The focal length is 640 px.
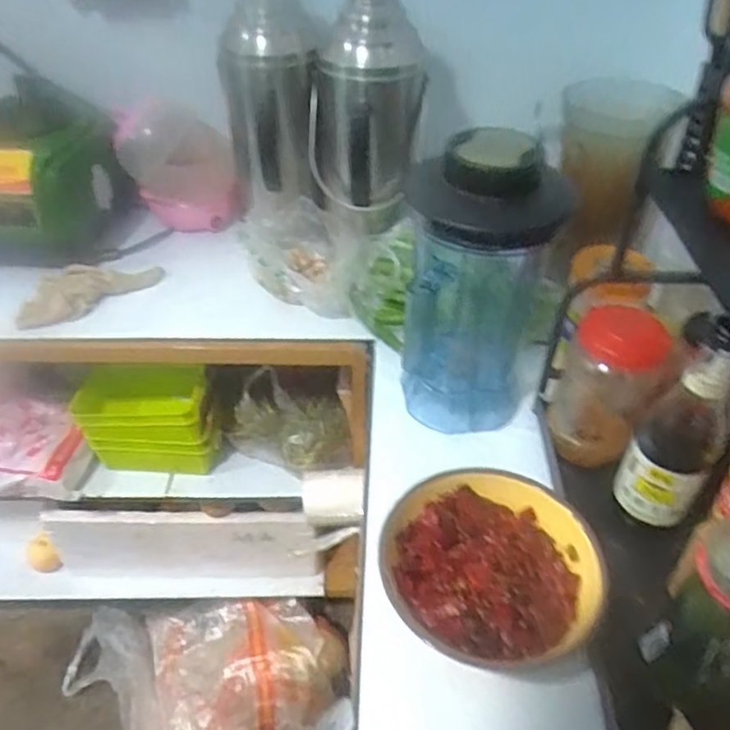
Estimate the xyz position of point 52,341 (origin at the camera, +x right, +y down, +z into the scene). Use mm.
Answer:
(-430, -33, 889)

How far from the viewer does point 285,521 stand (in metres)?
1.195

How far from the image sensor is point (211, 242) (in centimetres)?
103.0

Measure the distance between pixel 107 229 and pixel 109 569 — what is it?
69.6cm

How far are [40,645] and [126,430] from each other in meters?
0.658

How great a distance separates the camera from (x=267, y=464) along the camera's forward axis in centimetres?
108.2

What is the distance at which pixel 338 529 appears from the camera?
98.3 centimetres

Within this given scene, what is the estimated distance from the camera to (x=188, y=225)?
1.052 metres

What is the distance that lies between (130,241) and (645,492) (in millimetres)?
804

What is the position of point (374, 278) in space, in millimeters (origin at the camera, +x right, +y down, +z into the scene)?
(14, -119, 883)

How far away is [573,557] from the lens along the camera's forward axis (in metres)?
0.576

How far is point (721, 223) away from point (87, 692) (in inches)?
53.03

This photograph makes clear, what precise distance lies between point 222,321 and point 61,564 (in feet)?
2.307

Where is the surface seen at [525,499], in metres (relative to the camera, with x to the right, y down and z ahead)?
(0.151, 0.126, 0.606)

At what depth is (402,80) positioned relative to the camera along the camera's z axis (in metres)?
0.869

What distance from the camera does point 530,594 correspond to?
53.5 cm

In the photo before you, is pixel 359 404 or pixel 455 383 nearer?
pixel 455 383

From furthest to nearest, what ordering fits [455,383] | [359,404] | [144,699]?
[144,699] > [359,404] > [455,383]

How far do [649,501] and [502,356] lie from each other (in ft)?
0.710

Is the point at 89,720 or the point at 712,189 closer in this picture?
the point at 712,189

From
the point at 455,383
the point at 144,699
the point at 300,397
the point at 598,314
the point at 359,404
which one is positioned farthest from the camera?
the point at 144,699

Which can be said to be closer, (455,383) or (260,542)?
(455,383)

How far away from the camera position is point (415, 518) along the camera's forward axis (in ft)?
1.917
